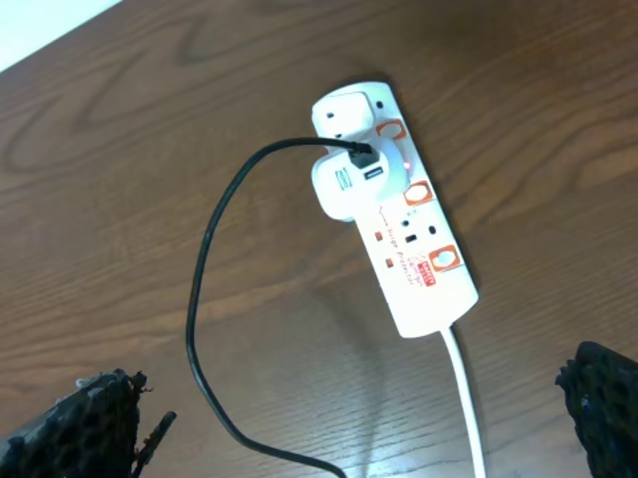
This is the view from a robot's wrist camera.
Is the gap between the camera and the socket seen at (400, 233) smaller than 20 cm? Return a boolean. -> False
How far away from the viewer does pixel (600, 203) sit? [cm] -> 31.2
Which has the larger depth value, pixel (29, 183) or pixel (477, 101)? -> pixel (29, 183)
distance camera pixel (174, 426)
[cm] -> 40.3
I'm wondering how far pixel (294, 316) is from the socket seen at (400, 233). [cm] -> 12.0
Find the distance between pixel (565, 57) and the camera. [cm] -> 32.8
